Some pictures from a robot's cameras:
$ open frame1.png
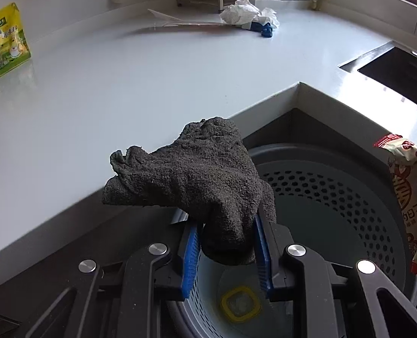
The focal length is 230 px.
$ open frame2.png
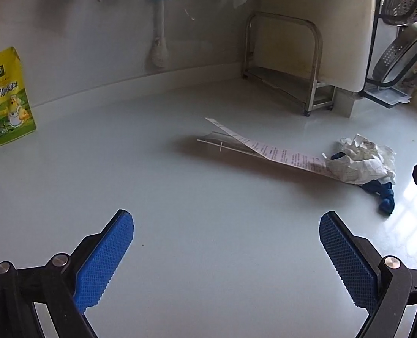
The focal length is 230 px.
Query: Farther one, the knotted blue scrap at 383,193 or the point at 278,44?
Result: The point at 278,44.
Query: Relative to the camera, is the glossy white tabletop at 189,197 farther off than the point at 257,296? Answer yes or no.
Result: Yes.
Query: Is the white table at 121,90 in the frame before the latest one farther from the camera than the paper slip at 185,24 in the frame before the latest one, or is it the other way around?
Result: The paper slip.
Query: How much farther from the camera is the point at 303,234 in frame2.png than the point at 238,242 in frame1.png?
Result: 10.9 centimetres.
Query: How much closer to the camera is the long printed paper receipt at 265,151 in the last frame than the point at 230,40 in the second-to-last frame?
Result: 6.2 centimetres.
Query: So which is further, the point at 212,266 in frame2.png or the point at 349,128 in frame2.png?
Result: The point at 349,128 in frame2.png.
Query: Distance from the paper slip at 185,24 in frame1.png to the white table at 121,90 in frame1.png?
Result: 27.7 centimetres.
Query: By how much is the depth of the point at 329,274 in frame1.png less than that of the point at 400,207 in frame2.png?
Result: 15.1 centimetres.
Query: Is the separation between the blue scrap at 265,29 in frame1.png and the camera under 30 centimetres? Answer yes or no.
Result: No.
